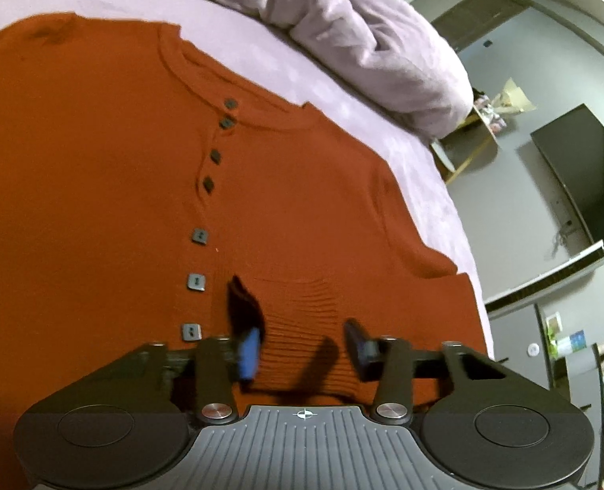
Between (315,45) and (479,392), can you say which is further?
(315,45)

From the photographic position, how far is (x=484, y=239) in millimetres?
1642

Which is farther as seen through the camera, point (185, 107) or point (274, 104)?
point (274, 104)

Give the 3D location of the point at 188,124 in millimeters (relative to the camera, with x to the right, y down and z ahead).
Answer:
(-81, -87, 188)

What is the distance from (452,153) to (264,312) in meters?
2.278

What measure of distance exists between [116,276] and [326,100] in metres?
0.353

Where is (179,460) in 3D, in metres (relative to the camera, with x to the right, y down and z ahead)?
(-0.024, 0.042, 0.043)

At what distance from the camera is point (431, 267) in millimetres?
308

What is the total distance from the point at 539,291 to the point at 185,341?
5.193 ft

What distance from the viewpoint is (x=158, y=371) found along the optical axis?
72 mm

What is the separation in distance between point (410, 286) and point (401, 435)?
0.225 meters

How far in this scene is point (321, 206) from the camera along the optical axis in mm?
241

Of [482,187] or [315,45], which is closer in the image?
[315,45]

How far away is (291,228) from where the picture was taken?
0.682 ft

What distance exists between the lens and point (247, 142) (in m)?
0.222

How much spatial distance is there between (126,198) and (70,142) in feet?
0.170

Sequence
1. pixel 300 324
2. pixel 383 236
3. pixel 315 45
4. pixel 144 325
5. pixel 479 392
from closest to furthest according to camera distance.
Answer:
pixel 479 392, pixel 144 325, pixel 300 324, pixel 383 236, pixel 315 45

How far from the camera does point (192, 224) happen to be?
15.8 centimetres

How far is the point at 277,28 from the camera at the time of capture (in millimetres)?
416

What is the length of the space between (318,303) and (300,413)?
0.329 ft

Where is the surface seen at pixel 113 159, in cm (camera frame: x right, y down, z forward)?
(-10.7, -5.0, 13.7)

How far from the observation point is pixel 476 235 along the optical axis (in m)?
1.695

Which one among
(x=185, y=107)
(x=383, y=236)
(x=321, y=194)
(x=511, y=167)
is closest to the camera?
(x=185, y=107)
